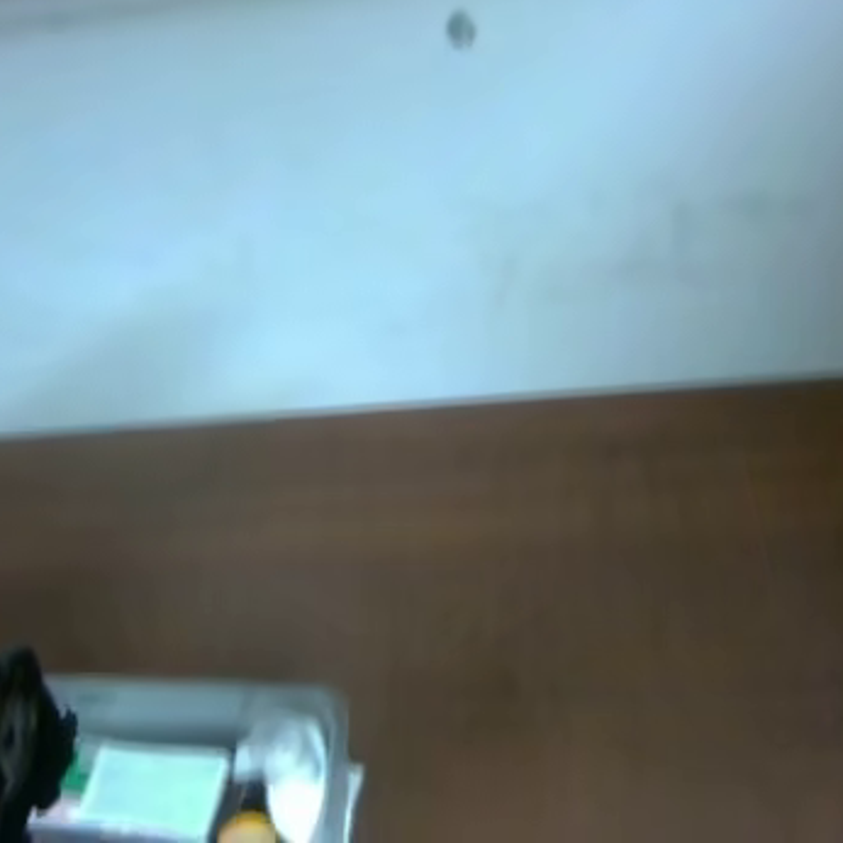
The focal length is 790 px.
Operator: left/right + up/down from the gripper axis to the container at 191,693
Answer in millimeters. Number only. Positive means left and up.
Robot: (140, -279)
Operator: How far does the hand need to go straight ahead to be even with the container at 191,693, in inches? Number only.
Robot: 11.0
